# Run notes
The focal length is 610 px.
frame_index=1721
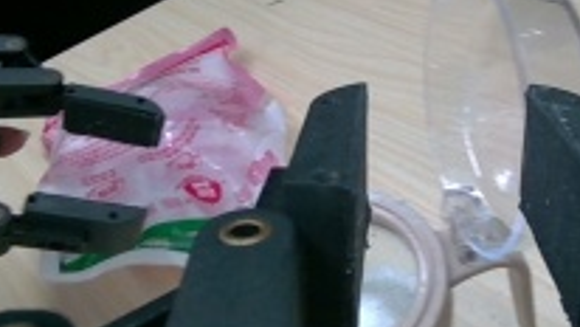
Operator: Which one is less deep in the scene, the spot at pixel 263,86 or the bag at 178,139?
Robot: the bag at 178,139
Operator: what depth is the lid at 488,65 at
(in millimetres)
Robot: 183 millimetres
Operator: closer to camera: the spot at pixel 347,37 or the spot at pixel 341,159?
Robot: the spot at pixel 341,159
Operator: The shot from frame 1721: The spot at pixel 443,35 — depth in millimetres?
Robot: 185 millimetres
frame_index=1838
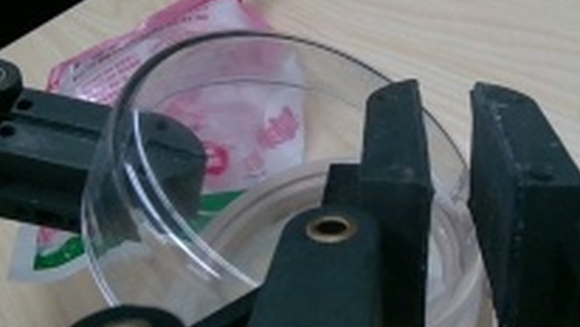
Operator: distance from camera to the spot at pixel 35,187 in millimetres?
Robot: 135 millimetres
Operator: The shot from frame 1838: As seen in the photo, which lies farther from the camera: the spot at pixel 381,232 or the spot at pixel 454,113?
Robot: the spot at pixel 454,113
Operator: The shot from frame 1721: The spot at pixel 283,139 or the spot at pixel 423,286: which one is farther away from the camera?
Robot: the spot at pixel 283,139
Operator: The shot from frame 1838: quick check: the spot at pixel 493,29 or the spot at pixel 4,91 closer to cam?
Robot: the spot at pixel 4,91
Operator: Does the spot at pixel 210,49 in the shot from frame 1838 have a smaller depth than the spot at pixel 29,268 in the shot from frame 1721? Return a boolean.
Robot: true
